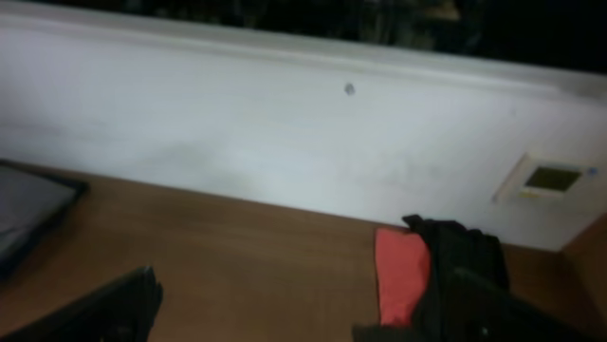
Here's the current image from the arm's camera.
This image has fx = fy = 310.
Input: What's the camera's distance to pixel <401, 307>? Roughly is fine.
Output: Approximately 23 inches
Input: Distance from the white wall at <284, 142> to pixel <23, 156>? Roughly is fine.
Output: Approximately 28 inches
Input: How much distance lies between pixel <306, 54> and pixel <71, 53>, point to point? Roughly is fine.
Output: Approximately 17 inches
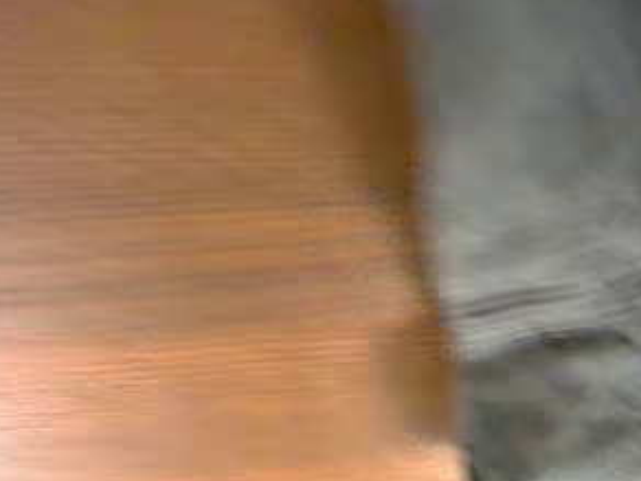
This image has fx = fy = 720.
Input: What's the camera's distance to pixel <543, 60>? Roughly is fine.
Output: Approximately 8 inches
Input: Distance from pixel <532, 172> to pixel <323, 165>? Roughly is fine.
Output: Approximately 2 inches
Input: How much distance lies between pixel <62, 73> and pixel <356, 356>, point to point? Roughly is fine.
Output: Approximately 4 inches
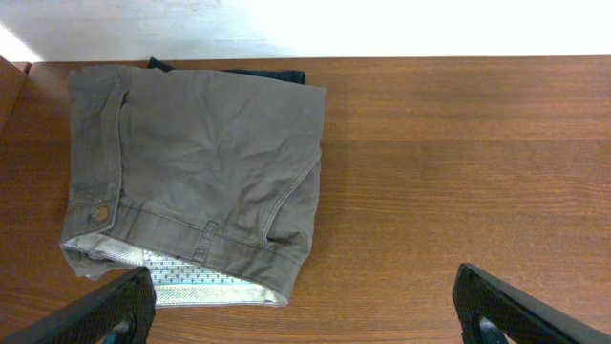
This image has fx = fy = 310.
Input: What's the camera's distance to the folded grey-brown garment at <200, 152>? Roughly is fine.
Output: Approximately 14 inches
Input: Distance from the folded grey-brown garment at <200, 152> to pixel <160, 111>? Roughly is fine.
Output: Approximately 3 inches
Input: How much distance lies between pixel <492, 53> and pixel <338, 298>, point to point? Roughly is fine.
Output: Approximately 17 inches
